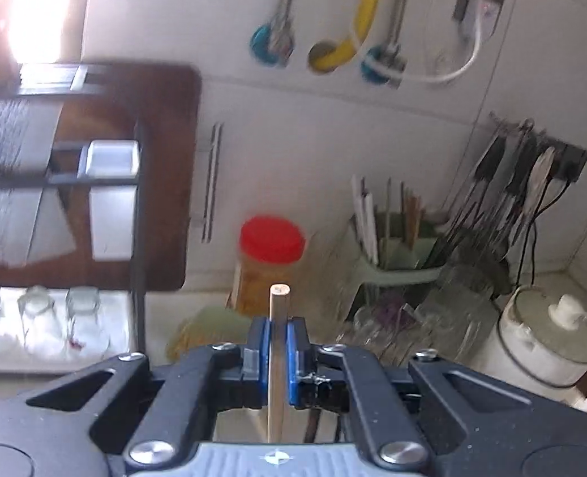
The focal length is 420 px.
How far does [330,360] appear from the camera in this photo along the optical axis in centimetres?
10.7

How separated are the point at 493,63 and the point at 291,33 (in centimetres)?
36.5

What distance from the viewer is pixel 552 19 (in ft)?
1.95

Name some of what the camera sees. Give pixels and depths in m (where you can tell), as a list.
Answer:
- thin wooden chopstick (278, 360)
- green chopstick holder (399, 263): 0.664 m
- dish rack (17, 181): 0.324 m

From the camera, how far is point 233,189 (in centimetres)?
60.2

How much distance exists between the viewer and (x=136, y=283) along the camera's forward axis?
1.437 feet

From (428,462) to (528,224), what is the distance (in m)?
0.97

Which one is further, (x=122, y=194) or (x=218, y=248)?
(x=218, y=248)

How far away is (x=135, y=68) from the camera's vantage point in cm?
44.7

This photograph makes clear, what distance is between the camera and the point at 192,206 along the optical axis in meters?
0.55

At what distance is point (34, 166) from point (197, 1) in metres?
0.27

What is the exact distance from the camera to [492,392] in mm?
79

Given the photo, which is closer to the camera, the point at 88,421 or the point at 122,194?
the point at 88,421

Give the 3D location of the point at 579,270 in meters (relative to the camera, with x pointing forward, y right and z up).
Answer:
(1.051, 0.850, -0.100)

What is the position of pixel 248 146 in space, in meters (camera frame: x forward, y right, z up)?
(0.573, -0.061, 0.126)

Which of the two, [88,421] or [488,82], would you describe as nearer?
[88,421]

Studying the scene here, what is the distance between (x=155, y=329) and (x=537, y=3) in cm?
83.9

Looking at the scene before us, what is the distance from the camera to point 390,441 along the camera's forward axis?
6.2 centimetres
